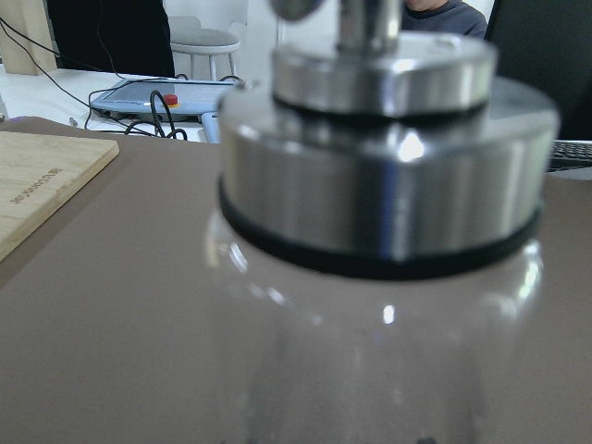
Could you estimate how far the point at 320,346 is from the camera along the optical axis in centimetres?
25.8

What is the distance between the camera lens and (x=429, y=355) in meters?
0.261

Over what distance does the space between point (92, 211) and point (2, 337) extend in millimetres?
152

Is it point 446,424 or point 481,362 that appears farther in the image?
point 481,362

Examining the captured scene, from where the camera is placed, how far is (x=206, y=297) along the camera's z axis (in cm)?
30.3

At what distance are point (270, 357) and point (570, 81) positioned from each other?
49.4cm

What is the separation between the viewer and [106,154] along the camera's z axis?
0.467m

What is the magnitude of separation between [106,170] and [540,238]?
0.443m

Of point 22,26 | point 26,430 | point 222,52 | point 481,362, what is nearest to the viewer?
point 26,430

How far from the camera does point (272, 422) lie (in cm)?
22.2

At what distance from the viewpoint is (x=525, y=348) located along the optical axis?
28.0 cm

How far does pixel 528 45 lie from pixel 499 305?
1.099 ft

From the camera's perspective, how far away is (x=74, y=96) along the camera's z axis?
40.00 inches

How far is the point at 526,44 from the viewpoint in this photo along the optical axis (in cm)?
48.4

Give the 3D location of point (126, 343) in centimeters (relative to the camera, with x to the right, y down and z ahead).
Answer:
(-10.6, 7.6, 26.4)

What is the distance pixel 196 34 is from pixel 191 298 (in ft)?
6.731

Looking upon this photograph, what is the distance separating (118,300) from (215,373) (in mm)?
95

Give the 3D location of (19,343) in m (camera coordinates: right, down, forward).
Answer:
(-0.168, 0.075, 0.259)

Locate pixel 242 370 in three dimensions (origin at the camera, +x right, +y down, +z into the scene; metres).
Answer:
(-0.032, 0.089, 0.255)

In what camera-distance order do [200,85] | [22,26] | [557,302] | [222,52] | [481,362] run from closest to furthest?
[481,362]
[557,302]
[200,85]
[22,26]
[222,52]

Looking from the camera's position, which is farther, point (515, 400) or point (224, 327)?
point (224, 327)

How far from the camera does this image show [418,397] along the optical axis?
0.778ft

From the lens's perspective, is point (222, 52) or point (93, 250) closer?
point (93, 250)
